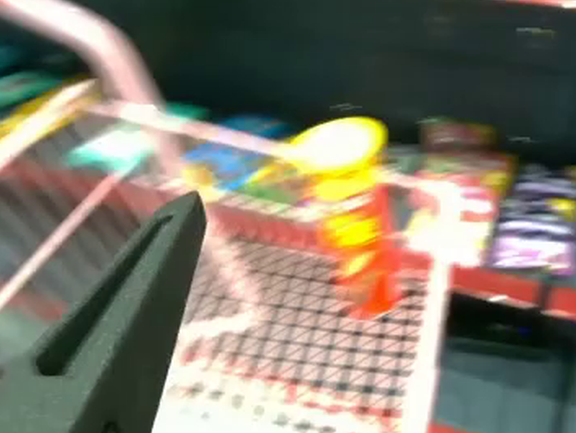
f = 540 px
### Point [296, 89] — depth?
102 cm

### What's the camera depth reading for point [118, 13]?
109 cm

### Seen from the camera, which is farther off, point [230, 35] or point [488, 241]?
point [230, 35]

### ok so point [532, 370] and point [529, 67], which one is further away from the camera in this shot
point [532, 370]

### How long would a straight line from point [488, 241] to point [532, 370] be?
43 cm

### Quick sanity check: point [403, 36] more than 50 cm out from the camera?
yes

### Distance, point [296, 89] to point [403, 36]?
24 cm

